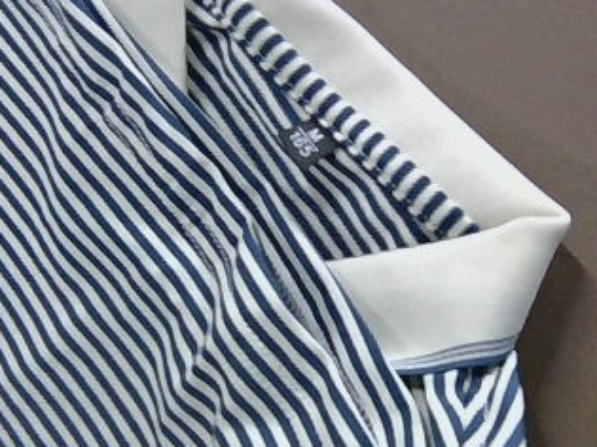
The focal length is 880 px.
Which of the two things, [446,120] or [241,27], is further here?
[241,27]

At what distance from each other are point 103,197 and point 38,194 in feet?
0.081

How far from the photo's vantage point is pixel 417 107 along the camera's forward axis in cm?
25.7

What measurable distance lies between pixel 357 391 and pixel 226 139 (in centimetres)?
8.9

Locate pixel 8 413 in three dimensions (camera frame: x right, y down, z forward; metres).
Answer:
(-0.096, 0.063, 0.292)

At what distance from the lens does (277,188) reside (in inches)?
10.57

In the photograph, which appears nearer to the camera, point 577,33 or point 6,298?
point 577,33

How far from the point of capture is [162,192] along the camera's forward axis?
10.77 inches

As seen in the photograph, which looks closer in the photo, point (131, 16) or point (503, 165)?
point (503, 165)

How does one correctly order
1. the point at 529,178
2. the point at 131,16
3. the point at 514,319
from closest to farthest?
the point at 514,319 → the point at 529,178 → the point at 131,16

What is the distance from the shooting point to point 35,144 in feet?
0.957

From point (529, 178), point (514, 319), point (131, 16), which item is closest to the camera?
point (514, 319)

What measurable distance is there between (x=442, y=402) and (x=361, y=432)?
24mm

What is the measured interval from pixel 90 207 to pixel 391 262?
9.8cm

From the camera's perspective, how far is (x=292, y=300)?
25.5 cm

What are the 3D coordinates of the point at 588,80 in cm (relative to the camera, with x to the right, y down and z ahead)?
(8.5, -4.2, 25.8)

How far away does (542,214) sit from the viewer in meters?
0.241

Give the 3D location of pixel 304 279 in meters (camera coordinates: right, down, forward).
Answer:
(0.002, 0.016, 0.256)

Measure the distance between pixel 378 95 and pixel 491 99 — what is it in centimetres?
3.5

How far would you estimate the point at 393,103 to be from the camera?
259mm

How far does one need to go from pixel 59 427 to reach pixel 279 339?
87 millimetres

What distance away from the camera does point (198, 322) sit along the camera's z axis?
0.263 meters

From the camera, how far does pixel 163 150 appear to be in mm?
273
